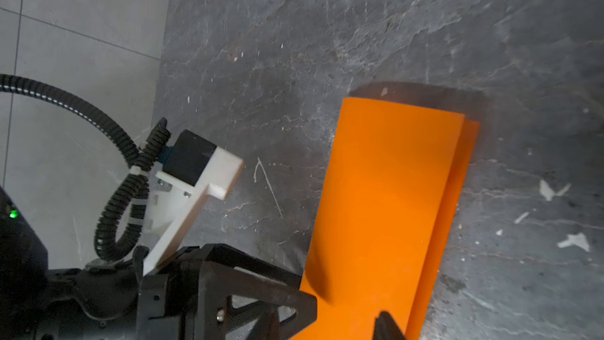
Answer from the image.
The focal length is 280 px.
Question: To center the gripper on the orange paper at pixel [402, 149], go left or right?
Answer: Right.

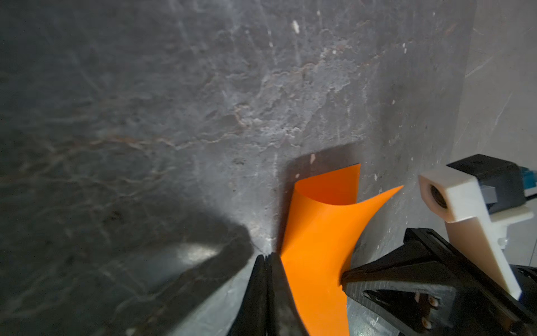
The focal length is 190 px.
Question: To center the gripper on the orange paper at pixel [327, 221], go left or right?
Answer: Right.

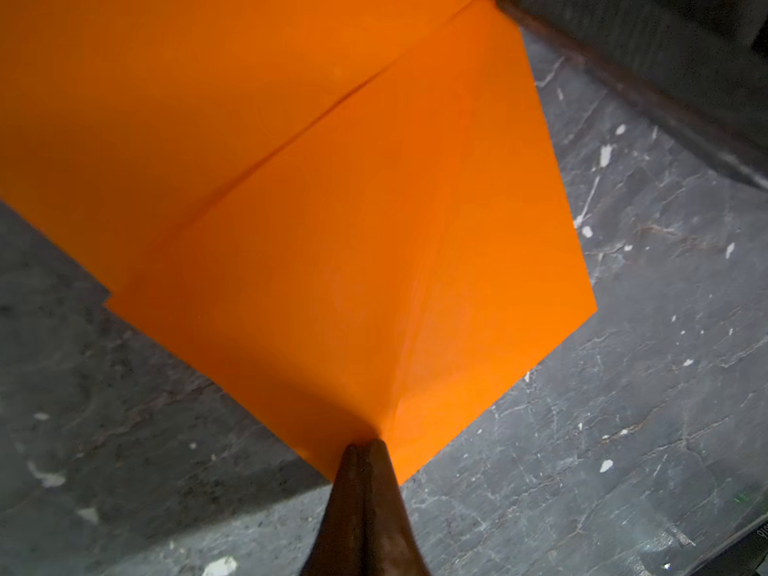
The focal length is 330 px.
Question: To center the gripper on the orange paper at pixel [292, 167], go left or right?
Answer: Left.

